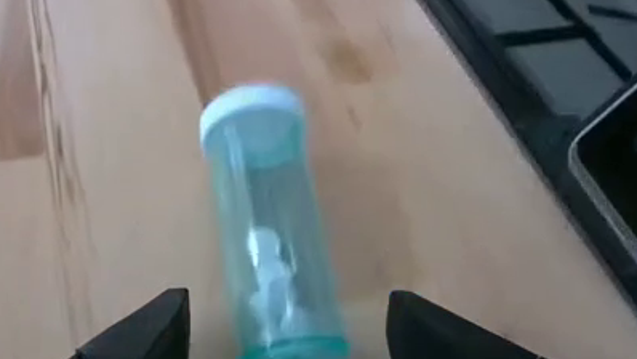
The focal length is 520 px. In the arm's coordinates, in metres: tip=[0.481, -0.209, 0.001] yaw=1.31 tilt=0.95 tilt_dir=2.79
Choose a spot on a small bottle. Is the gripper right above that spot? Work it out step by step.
Small bottle: pixel (288, 324)
Where the gripper would land: (299, 316)
Error right in the picture ≈ -0.003 m
Error up in the picture ≈ -0.002 m
Picture right, in the arm's axes = (cos(yaw), sin(yaw)) = (cos(1.31), sin(1.31)) = (0.258, 0.966)
Picture up, in the arm's axes = (-sin(yaw), cos(yaw)) = (-0.966, 0.258)
Move = error right * picture right + error up * picture up = -0.003 * (0.258, 0.966) + (-0.002) * (-0.966, 0.258) = (0.001, -0.003) m
Target = tip + move = (0.481, -0.209) + (0.001, -0.003) = (0.482, -0.212) m
Distance to move = sqrt(0.001^2 + (-0.003)^2) = 0.003 m
Lined up (within 0.02 m)? 0.003 < 0.02, so yes
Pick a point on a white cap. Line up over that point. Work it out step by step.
White cap: pixel (264, 98)
Where the gripper would land: (299, 316)
Error right in the picture ≈ -0.009 m
Error up in the picture ≈ 0.046 m
Picture right, in the arm's axes = (cos(yaw), sin(yaw)) = (cos(1.31), sin(1.31)) = (0.258, 0.966)
Picture up, in the arm's axes = (-sin(yaw), cos(yaw)) = (-0.966, 0.258)
Move = error right * picture right + error up * picture up = -0.009 * (0.258, 0.966) + 0.046 * (-0.966, 0.258) = (-0.047, 0.003) m
Target = tip + move = (0.481, -0.209) + (-0.047, 0.003) = (0.434, -0.206) m
Distance to move = sqrt((-0.047)^2 + 0.003^2) = 0.047 m
Lined up before moving (within 0.02 m)? 0.047 >= 0.02, so no
